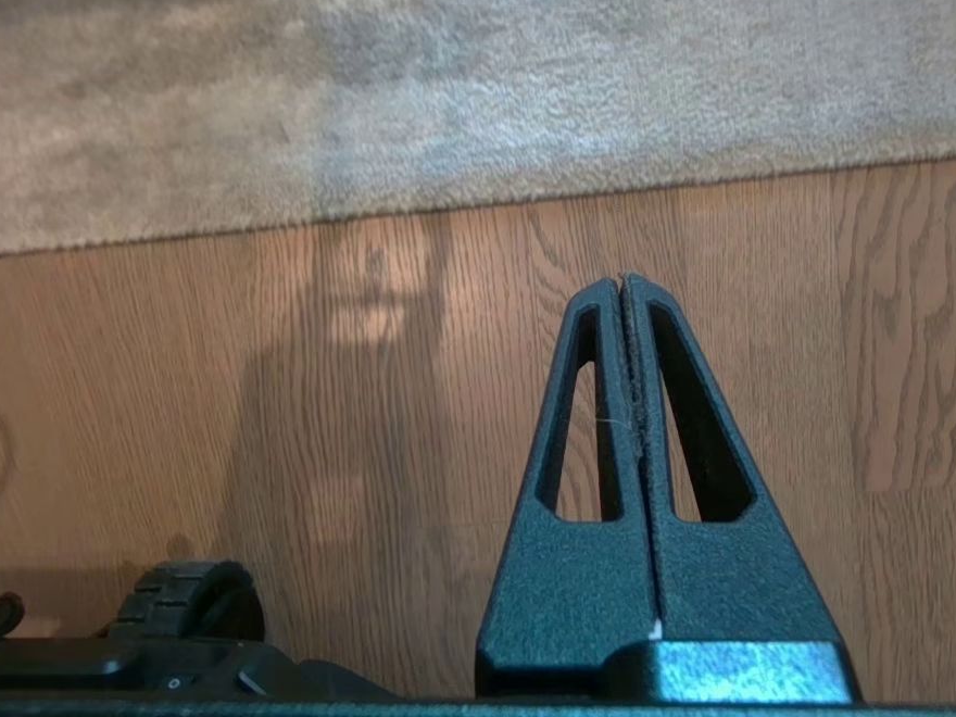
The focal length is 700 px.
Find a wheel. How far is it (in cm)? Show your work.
Position in the image: (192, 601)
Opposite edges: (127, 597), (258, 601)
Span in pixels = sqrt((258 - 127)^2 + (601 - 597)^2) = 131 px
True span: about 10.2 cm
Distance = focal length * true span / span in pixels = 700 * 10.2 / 131 = 54.5 cm
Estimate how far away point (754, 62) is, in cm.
56.9
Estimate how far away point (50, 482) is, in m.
0.625
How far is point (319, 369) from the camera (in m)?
0.608
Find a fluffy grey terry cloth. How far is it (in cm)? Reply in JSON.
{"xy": [240, 79], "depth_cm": 59.0}
